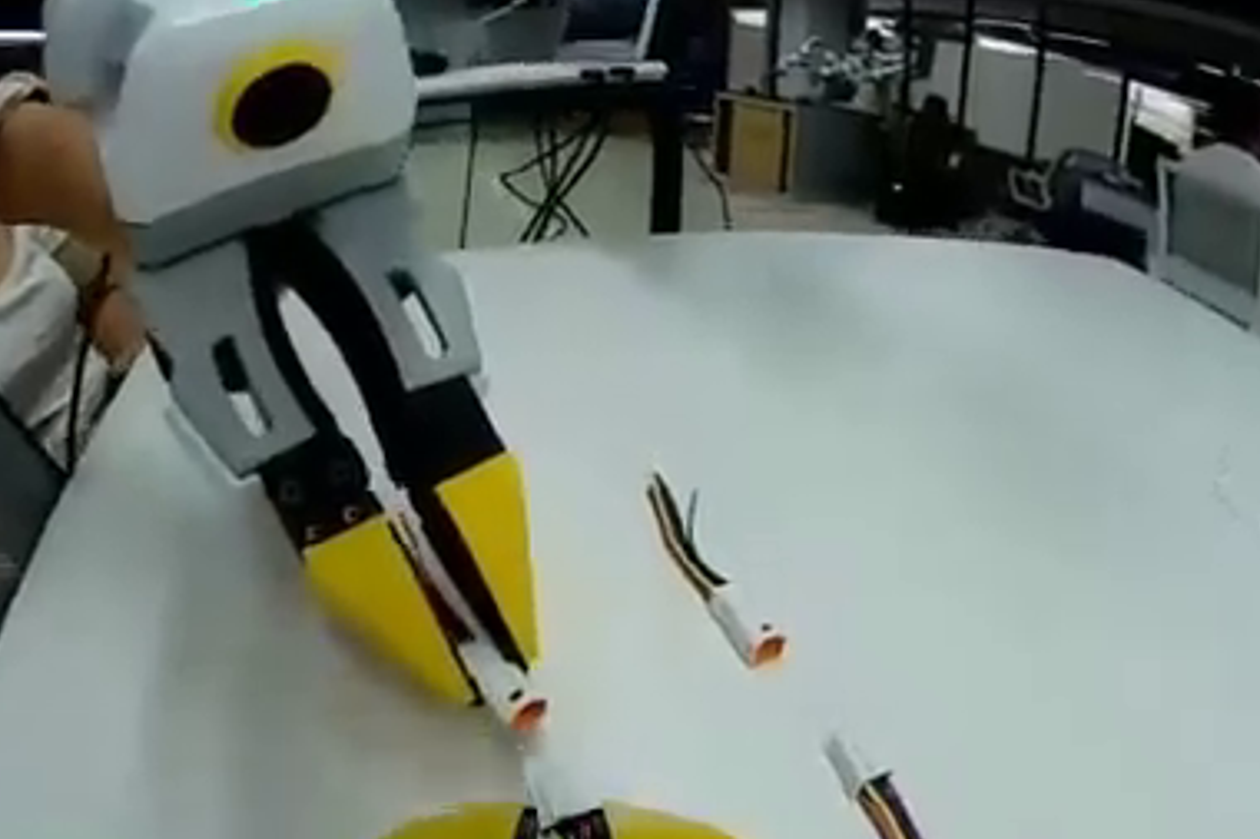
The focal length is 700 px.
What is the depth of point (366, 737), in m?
0.173
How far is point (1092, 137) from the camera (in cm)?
320.0
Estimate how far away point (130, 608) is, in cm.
21.0
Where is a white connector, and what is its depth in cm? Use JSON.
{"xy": [512, 704], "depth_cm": 15.1}
